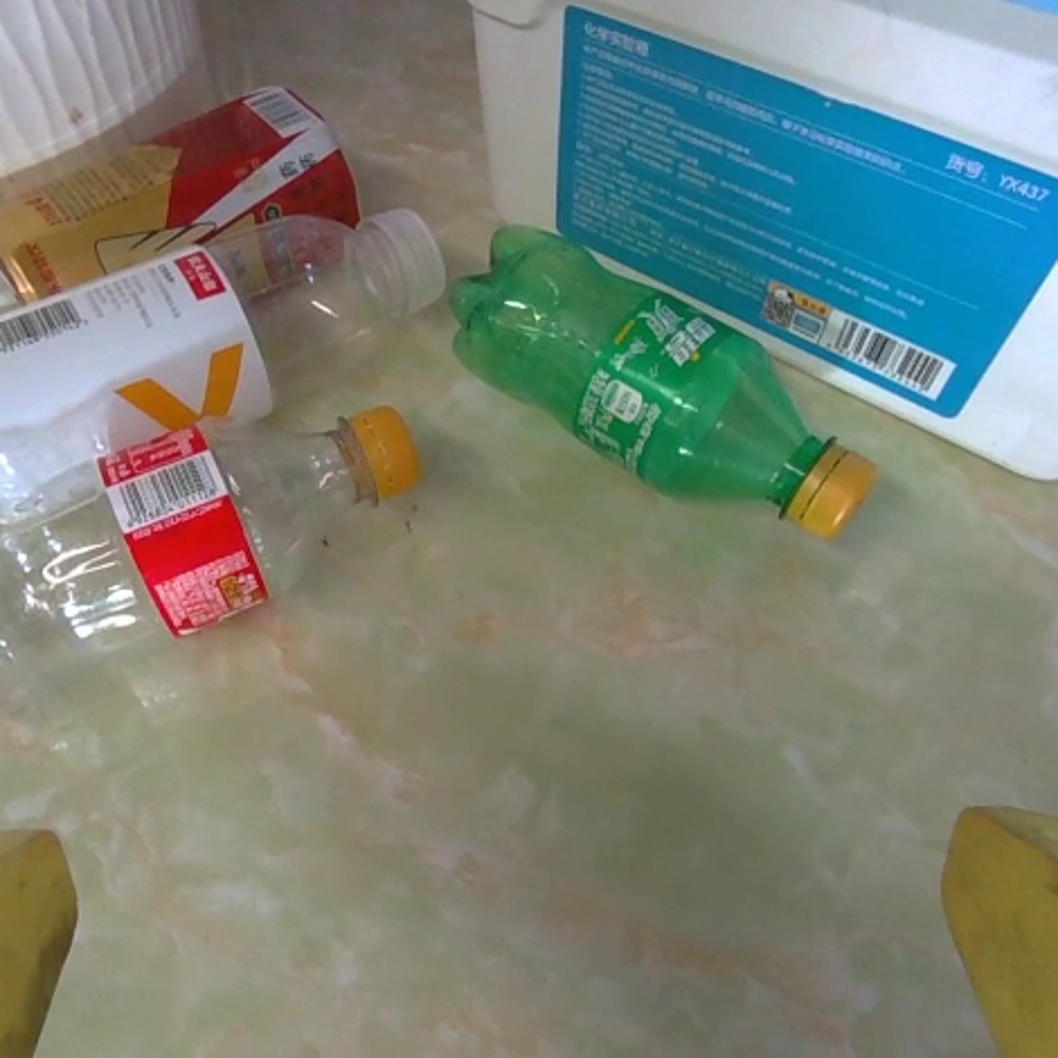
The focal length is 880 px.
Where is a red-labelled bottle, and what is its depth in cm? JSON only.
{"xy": [181, 539], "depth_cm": 25.2}
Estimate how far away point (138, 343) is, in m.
0.29
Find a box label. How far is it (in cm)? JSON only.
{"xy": [825, 226], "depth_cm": 30.2}
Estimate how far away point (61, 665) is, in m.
0.26
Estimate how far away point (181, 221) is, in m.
0.33
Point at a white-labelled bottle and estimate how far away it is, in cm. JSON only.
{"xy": [102, 372], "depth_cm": 28.1}
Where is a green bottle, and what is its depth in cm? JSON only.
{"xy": [651, 395], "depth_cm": 28.6}
